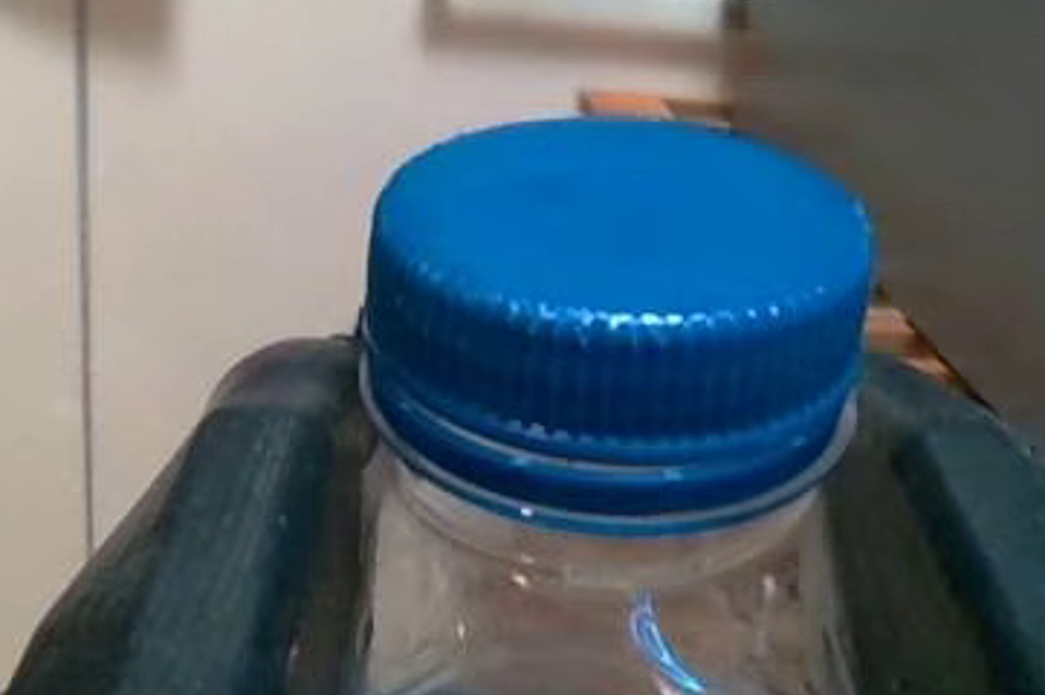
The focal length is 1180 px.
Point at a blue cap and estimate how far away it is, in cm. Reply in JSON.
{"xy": [620, 305], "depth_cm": 6.3}
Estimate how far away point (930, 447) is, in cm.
7.2
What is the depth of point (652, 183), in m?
0.078
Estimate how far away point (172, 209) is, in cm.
71.5
